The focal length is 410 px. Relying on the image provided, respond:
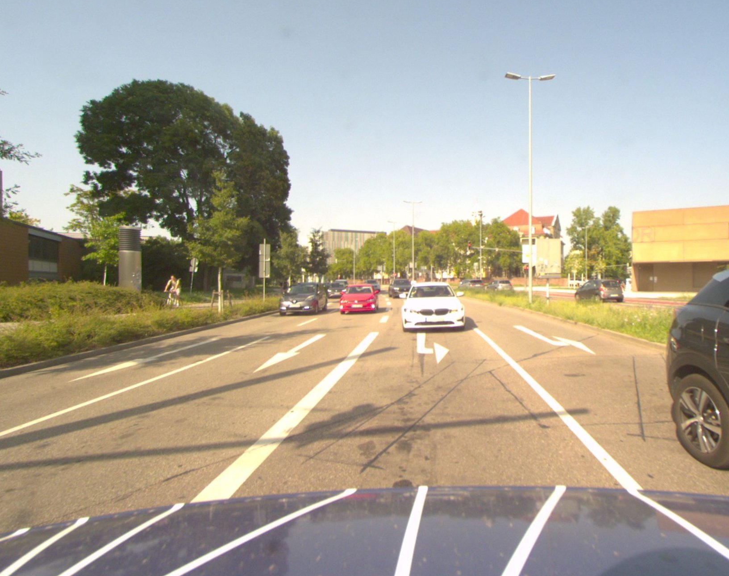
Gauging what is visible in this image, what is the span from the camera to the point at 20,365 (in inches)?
366

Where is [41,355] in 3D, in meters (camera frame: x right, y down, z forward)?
(-6.55, 1.39, 9.60)

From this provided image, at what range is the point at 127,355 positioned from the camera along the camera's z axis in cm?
1102

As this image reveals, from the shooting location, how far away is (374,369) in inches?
307

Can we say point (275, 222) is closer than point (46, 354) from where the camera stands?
No

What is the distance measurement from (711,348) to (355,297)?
56.9 feet

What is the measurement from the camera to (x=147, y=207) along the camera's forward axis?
37.1 metres

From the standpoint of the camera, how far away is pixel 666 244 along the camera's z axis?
3263 centimetres

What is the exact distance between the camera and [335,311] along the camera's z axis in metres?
23.2

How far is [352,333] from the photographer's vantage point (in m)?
13.3

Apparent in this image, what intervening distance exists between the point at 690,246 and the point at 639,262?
4.13 meters

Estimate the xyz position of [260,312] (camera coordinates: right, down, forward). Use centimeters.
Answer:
(-487, 119, 2114)

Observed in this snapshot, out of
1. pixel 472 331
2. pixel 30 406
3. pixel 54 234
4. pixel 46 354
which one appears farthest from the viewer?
pixel 54 234

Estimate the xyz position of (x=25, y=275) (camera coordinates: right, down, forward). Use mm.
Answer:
(-20230, -816, 28277)

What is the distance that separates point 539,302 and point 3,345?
19.7 m

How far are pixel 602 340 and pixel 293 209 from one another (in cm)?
3573

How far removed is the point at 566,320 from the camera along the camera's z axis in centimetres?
1211

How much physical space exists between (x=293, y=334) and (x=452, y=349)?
238 inches

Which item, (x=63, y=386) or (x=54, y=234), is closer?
(x=63, y=386)

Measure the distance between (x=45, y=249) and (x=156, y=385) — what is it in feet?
101

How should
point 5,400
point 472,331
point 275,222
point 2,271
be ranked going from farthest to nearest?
point 275,222, point 2,271, point 472,331, point 5,400

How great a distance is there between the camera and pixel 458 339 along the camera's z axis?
10866 mm

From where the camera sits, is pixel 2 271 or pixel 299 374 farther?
pixel 2 271
